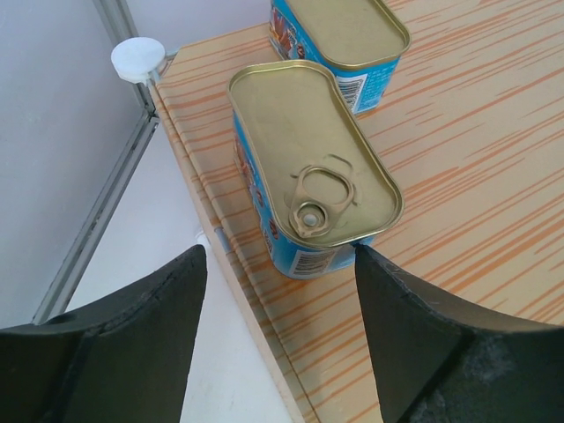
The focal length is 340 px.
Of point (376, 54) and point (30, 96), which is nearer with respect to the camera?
point (376, 54)

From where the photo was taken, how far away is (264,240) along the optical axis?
0.177 m

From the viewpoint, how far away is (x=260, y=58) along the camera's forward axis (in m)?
0.242

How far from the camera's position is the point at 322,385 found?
0.484 ft

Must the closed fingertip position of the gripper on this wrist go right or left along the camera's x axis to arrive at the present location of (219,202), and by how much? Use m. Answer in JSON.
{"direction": "left", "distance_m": 0.033}

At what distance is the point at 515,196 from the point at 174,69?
0.750ft

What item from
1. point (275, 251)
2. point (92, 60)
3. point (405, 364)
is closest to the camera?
point (405, 364)

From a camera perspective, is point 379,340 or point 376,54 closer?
point 379,340

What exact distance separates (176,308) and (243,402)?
1.192 feet

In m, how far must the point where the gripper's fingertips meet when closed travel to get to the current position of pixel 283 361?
0.048

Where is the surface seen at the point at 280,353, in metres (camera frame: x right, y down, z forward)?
(-0.002, 0.064, 0.154)

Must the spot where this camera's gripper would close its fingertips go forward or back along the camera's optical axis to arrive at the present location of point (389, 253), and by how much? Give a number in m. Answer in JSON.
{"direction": "forward", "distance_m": 0.029}

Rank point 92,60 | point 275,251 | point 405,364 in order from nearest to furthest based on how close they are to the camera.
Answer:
point 405,364 < point 275,251 < point 92,60

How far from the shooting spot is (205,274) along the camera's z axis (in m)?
0.152

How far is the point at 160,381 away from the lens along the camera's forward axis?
95 mm

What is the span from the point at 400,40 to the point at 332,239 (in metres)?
0.131

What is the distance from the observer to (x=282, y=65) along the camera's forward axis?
16.4cm

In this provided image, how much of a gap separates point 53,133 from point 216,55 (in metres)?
0.342

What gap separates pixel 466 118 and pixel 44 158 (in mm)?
494

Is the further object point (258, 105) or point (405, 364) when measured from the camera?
point (258, 105)

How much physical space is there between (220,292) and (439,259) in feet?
1.151

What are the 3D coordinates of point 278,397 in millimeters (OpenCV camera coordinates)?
(-8, 225, 415)

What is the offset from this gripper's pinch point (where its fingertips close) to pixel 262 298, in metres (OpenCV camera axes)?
(-0.009, 0.023, 0.015)

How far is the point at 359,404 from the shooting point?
14.4 cm

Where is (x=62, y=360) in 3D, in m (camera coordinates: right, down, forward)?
(-0.035, 0.023, 0.053)

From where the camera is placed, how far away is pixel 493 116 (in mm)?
226

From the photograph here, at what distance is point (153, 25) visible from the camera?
528mm
